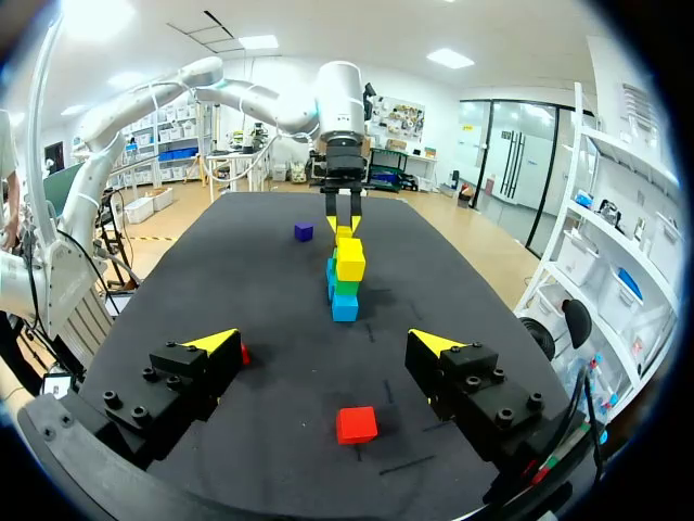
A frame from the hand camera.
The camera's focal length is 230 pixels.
1. Okay, the spot at pixel (x=235, y=170) versus the spot at pixel (x=264, y=185): which one's closer to the camera?
the spot at pixel (x=235, y=170)
2. Can you tell if the spot at pixel (x=319, y=201) is closer to the camera than the spot at pixel (x=292, y=338)?
no
3. checking depth order, the spot at pixel (x=342, y=188) or the spot at pixel (x=279, y=84) nearer the camera?
the spot at pixel (x=342, y=188)
4. Estimate the camera's range to the spot at pixel (x=518, y=172). (in m) Round it.
about 2.7 m
